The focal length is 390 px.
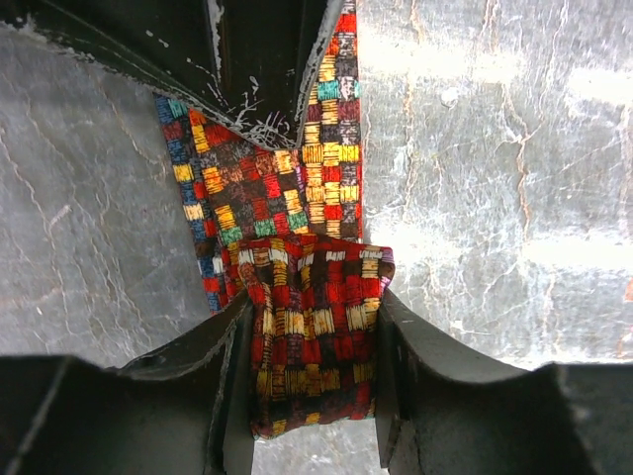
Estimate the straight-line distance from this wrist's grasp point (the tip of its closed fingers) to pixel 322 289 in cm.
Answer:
3.5

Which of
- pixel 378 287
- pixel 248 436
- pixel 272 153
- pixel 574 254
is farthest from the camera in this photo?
pixel 574 254

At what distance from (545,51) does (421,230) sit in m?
0.082

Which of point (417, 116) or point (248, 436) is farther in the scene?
point (417, 116)

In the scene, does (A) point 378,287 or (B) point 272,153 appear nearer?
(A) point 378,287

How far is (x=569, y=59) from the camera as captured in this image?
148 mm

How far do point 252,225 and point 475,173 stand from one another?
9.1cm

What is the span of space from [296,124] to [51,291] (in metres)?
0.115

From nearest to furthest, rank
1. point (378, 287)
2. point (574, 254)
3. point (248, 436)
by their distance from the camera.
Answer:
1. point (248, 436)
2. point (378, 287)
3. point (574, 254)

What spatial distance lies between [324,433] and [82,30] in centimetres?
18.2

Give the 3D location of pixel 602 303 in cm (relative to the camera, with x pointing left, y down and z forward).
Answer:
(-13.5, 3.1, 18.5)

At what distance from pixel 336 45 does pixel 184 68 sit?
5.9 cm

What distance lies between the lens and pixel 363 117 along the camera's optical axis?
145 millimetres

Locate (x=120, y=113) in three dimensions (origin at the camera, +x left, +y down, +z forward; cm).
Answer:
(7.0, -4.3, 13.3)

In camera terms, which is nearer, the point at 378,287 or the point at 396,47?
the point at 378,287

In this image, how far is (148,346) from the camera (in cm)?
16.1

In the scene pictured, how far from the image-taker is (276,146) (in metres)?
0.128

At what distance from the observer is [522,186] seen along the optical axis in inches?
6.36

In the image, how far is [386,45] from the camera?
0.138m

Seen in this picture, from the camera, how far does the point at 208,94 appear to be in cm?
10.3

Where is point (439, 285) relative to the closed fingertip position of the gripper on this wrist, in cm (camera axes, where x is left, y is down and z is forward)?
(-5.3, 0.2, 2.1)

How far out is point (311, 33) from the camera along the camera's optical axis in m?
0.087

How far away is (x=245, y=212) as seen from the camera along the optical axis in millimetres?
142

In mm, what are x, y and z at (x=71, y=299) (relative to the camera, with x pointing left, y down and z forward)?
(98, 24, 151)

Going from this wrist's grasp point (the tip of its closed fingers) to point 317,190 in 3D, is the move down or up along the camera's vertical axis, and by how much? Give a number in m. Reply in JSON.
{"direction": "up", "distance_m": 0.037}

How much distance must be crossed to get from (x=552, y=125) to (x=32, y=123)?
19.3 centimetres

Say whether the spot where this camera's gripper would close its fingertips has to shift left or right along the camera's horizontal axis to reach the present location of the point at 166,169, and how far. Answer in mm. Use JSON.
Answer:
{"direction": "left", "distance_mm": 55}
